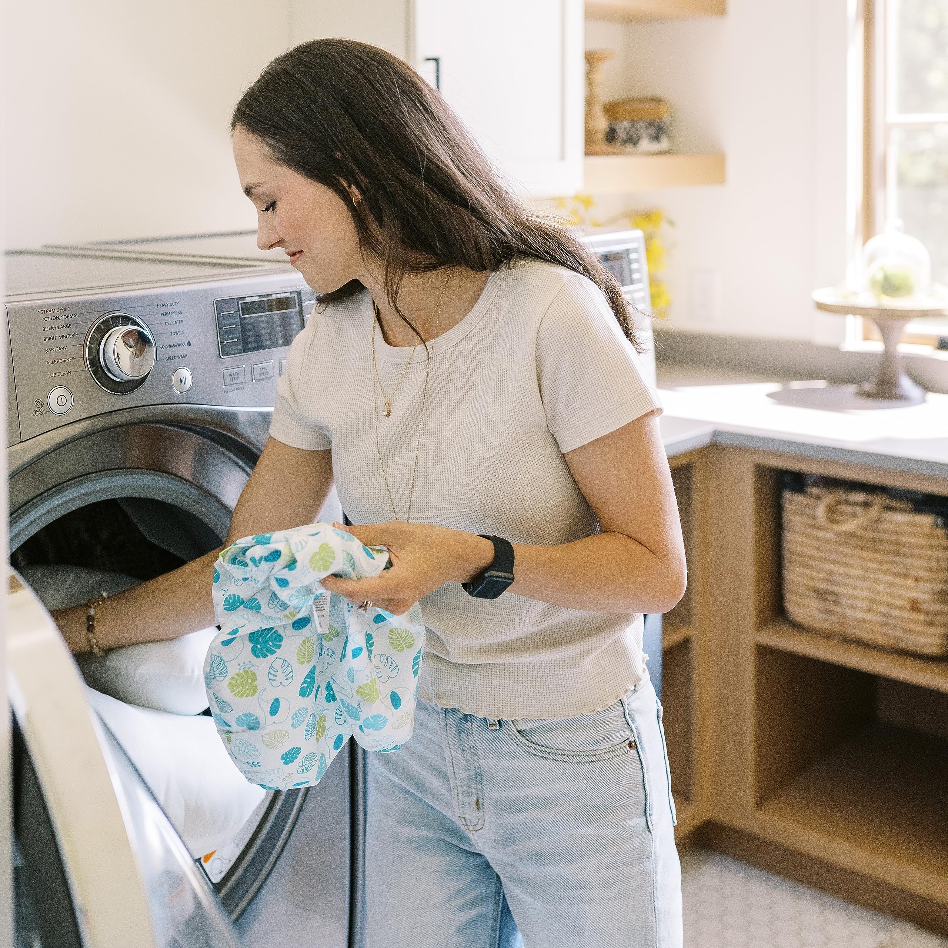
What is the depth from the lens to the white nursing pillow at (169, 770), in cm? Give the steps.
Opposite edges: (87, 688), (201, 856)
Real size across the view ≈ 20.4 cm
Apparent size = √((201 - 87)² + (856 - 688)²) = 203 px
Focal length ≈ 1100 px
Depth = focal length × real size / apparent size = 1100 × 20.4 / 203 = 110.5 cm
